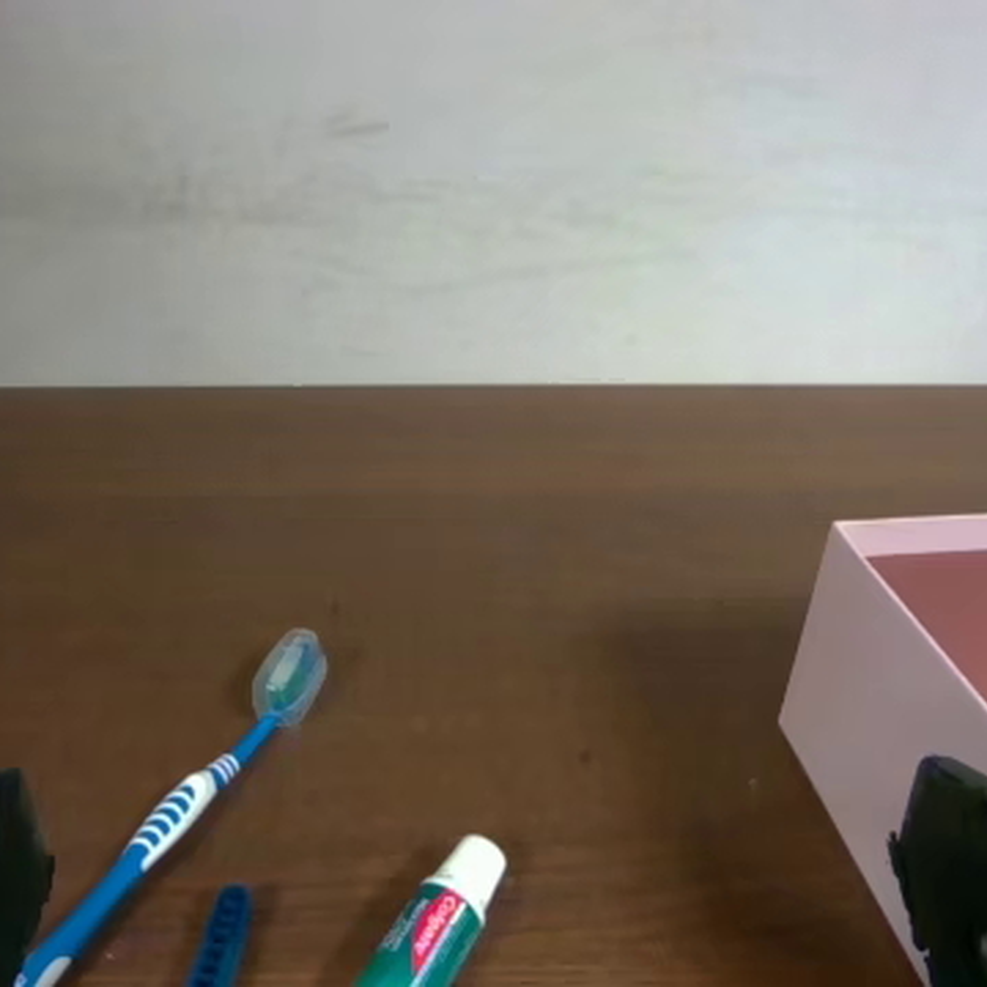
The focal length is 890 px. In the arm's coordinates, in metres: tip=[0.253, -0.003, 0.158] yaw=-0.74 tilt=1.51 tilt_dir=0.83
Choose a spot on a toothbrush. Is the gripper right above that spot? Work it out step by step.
Toothbrush: at (190, 804)
Going straight down, the gripper lands: below the image
Gap right in the image ≈ -0.089 m
Gap up in the image ≈ 0.136 m
Image right, in the arm's axes = (cos(yaw), sin(yaw)) = (cos(-0.74), sin(-0.74)) = (0.738, -0.674)
Image up, in the arm's axes = (-sin(yaw), cos(yaw)) = (0.674, 0.738)
Move = gap right × image right + gap up × image up = -0.089 × (0.738, -0.674) + 0.136 × (0.674, 0.738) = (0.026, 0.160) m
Goal = tip + move = (0.253, -0.003) + (0.026, 0.160) = (0.279, 0.157) m
Length of the move = √(0.026² + 0.160²) = 0.162 m
Lined up (within 0.02 m)? 0.162 ≥ 0.02, so no
